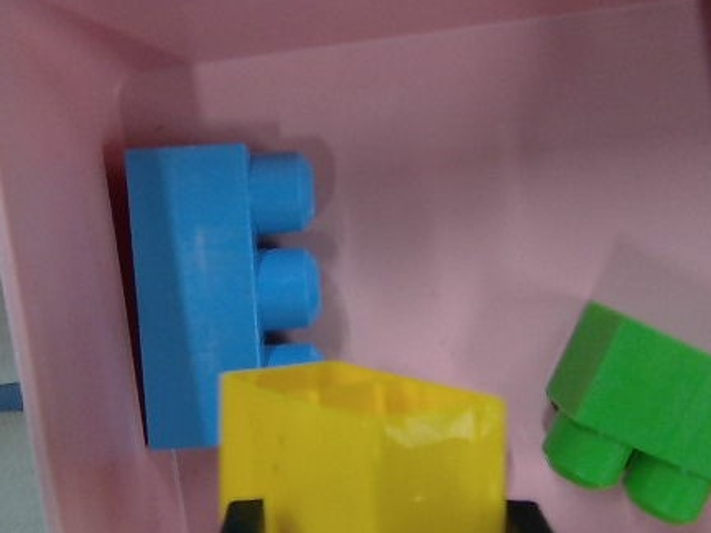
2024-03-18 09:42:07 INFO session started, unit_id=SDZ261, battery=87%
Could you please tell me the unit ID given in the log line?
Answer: The unit ID is SDZ261.
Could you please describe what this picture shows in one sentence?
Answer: A yellow toy brick is between the dark tips of a gripper above a pink container, with a blue brick and a green brick lying inside it.
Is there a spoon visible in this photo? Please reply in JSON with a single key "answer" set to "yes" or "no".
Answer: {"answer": "no"}
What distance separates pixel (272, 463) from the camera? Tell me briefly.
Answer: Around 15.2 cm.
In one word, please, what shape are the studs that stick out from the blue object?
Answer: Cylindrical
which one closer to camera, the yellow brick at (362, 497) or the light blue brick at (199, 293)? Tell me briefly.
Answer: The nearer one is the yellow brick.
